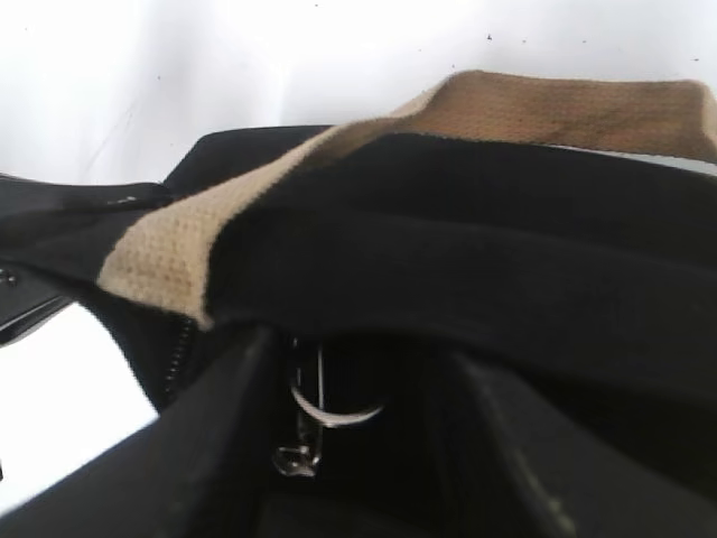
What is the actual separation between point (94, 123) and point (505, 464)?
33.8cm

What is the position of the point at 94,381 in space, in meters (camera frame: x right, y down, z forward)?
(-0.170, 0.085, 0.353)

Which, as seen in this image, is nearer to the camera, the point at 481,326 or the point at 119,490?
the point at 119,490

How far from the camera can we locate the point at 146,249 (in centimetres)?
11.1

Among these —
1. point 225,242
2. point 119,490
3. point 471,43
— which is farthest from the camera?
point 471,43

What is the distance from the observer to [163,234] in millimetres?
112

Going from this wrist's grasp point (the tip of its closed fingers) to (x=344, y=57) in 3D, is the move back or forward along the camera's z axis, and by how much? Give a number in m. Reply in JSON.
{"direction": "forward", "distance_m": 0.157}

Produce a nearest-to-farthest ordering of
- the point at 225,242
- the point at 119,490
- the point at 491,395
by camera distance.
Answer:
the point at 119,490 → the point at 491,395 → the point at 225,242

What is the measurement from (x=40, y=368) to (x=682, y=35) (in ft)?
1.34

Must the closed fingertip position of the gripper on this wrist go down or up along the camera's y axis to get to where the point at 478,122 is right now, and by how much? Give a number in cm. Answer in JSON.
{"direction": "up", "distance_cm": 7.4}

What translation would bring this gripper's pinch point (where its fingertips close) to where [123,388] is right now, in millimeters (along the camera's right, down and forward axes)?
(-147, 62, 224)

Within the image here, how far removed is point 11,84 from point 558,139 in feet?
1.11

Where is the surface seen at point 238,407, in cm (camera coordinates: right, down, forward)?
(-1.9, 2.4, 8.5)

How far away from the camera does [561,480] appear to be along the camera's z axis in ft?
0.21

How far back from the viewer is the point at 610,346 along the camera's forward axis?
94mm

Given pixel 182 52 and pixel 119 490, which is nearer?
pixel 119 490

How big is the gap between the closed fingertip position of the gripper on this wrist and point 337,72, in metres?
0.20

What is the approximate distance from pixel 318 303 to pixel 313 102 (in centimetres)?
20.5

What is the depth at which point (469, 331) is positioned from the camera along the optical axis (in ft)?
0.31

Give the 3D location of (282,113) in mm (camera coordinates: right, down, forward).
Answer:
(-42, -72, 295)

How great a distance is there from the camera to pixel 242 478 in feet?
0.29

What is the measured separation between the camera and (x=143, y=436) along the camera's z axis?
7.6 cm

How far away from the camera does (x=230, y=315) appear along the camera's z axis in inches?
4.09

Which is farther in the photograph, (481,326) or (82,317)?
(82,317)

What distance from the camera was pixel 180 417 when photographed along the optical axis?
8.0 centimetres

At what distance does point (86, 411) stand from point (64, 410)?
20 millimetres

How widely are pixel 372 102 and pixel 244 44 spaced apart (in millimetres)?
80
